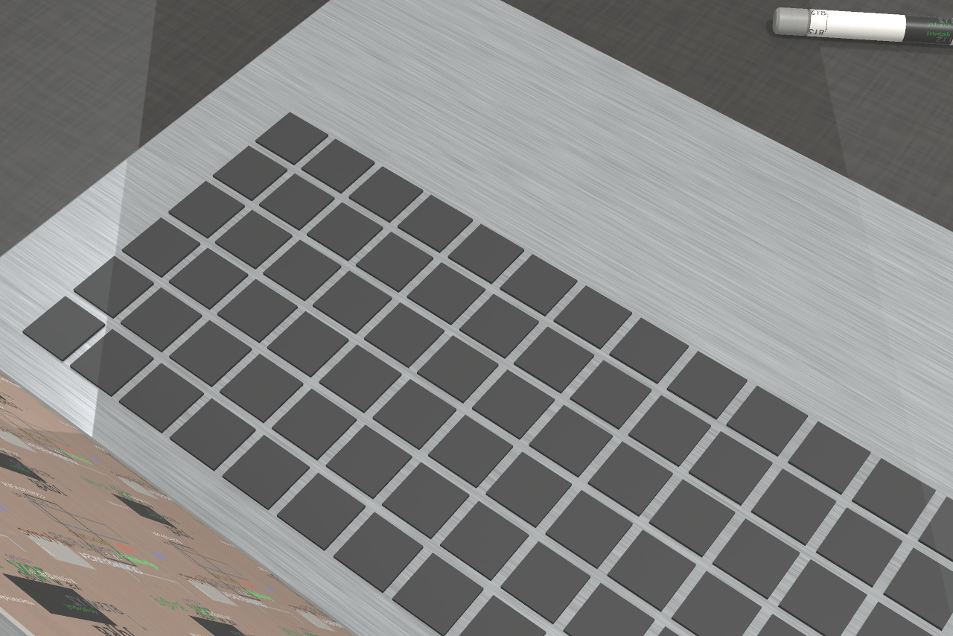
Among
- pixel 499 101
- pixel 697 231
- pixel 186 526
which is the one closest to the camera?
pixel 186 526

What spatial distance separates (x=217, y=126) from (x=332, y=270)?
2.81 inches

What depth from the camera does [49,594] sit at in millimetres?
189

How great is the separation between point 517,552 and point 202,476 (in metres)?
0.084

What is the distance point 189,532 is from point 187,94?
199 millimetres

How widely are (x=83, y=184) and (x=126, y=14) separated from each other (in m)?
0.081

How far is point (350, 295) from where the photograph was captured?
1.351 feet

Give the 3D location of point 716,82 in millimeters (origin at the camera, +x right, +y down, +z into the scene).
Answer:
(81, -80, 488)

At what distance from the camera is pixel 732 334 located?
407 millimetres

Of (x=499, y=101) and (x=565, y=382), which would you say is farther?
(x=499, y=101)

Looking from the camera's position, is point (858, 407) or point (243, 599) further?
point (858, 407)

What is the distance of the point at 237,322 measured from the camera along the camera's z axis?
15.95 inches

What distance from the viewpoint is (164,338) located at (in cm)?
40.1

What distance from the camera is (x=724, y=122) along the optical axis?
0.459 m

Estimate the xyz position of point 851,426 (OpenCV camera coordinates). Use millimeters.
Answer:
(101, 29, 389)

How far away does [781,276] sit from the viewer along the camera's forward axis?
1.380 feet

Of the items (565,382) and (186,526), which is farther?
(565,382)

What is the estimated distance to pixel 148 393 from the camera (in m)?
0.390

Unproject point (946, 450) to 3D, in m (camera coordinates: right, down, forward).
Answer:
(0.125, 0.035, 0.385)

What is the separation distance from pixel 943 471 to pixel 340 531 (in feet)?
0.521

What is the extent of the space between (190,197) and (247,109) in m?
0.041

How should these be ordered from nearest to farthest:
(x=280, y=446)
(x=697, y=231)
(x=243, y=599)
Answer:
(x=243, y=599)
(x=280, y=446)
(x=697, y=231)

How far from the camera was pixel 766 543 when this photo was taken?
365mm
